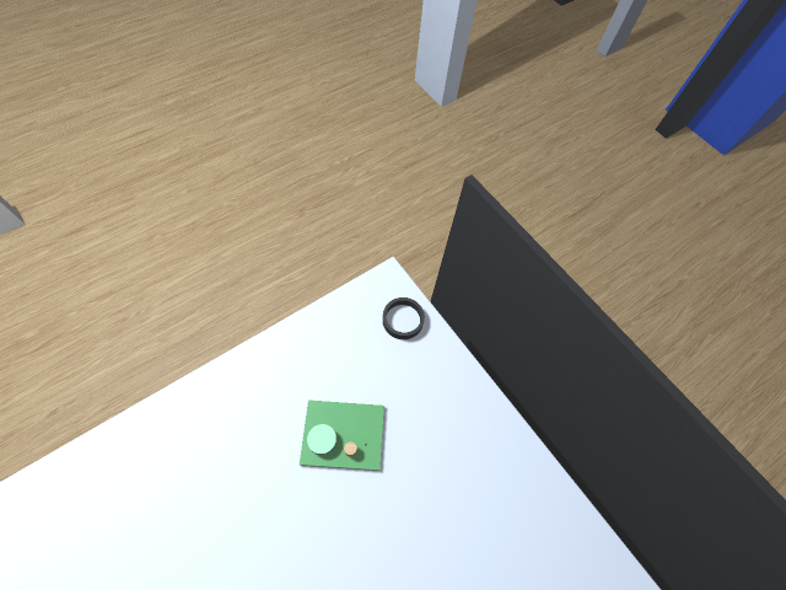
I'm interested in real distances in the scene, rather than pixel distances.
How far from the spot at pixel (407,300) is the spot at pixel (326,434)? about 33.0 cm
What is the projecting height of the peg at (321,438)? about 2.3 cm
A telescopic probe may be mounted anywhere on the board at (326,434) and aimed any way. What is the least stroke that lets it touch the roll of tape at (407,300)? about 14.9 cm
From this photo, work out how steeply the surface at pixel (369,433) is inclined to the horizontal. about 0°
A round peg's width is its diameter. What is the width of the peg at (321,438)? about 5.4 cm
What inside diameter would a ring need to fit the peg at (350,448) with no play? about 2.3 cm
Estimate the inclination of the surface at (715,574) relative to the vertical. about 0°
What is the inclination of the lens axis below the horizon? about 63°
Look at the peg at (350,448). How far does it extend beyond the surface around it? about 2.6 cm
